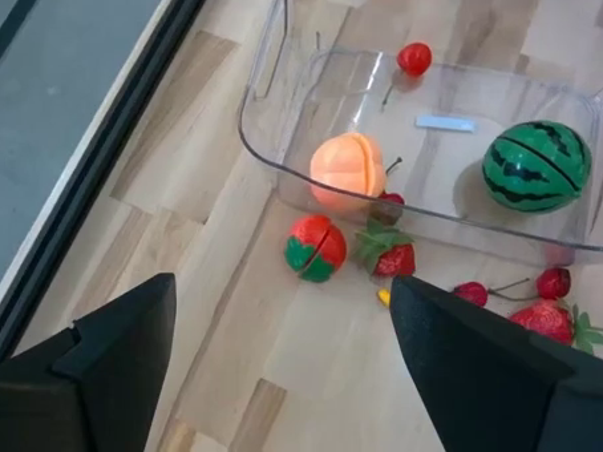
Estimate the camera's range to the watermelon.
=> Maybe 26.7 centimetres.
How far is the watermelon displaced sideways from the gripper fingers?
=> Estimate: 17.1 centimetres right.
